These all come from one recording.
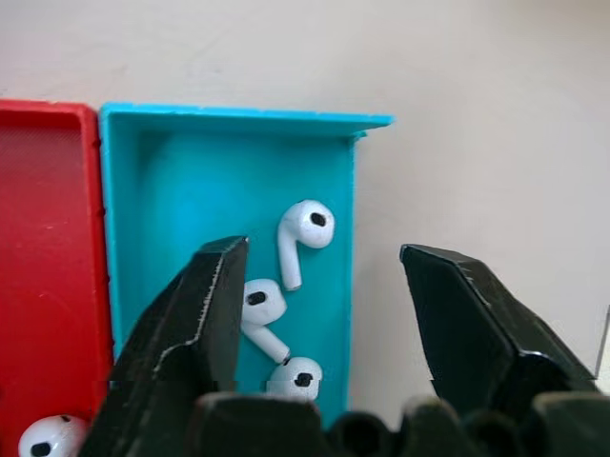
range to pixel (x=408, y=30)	4.8 inches.
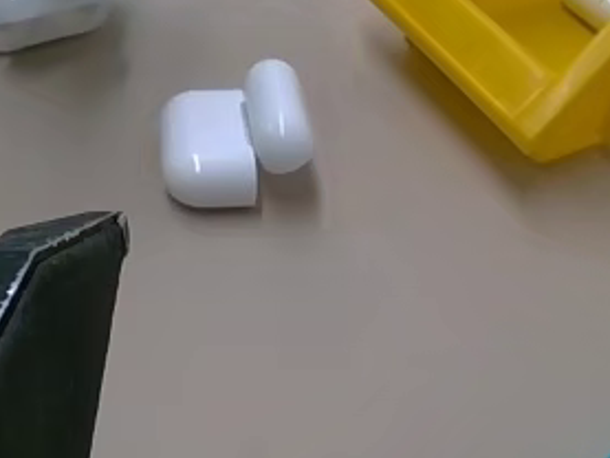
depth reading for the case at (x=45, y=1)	12.7 inches.
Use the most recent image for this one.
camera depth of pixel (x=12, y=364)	2.6 inches.
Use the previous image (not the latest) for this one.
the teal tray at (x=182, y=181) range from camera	4.4 inches.
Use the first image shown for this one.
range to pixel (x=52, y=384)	4.3 inches.
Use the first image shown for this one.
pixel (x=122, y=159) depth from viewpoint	3.6 inches.
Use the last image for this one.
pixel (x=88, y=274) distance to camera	3.5 inches.
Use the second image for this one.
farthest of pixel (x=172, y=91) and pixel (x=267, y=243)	Pixel (x=172, y=91).
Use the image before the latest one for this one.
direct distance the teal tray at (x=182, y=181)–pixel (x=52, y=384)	2.8 inches.
